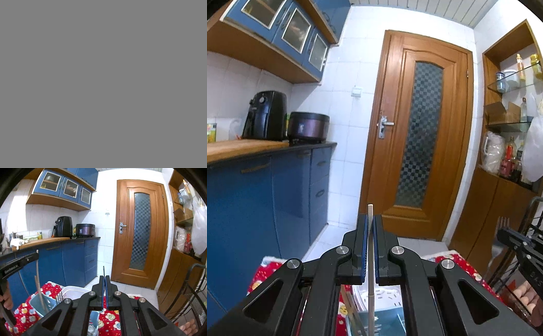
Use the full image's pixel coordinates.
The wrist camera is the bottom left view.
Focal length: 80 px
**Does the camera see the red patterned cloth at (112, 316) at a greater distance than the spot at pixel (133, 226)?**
no

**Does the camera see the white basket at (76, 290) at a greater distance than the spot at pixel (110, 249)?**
no

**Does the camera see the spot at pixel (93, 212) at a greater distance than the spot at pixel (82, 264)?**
yes

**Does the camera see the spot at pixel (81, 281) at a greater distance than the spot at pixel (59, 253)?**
yes

